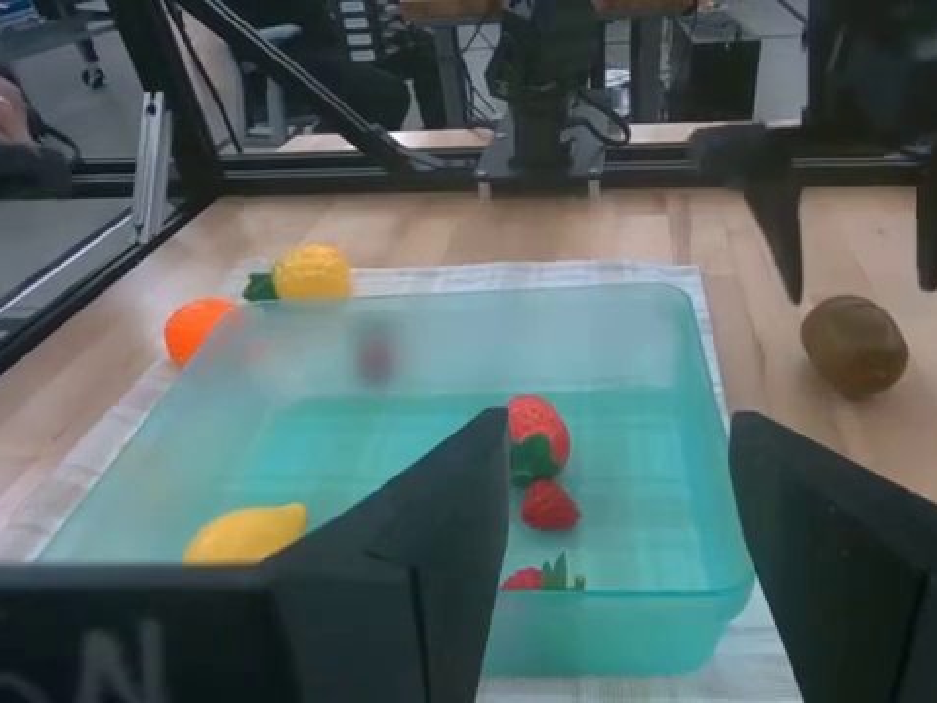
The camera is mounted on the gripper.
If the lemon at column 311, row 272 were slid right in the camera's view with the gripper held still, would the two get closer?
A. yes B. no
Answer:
A
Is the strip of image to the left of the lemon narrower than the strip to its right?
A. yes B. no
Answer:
A
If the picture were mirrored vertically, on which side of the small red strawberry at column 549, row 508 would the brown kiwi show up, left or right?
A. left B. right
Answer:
B
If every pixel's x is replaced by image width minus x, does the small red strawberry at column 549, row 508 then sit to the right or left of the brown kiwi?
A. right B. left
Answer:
A
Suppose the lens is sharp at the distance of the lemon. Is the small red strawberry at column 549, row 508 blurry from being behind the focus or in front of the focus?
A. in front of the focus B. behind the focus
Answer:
A
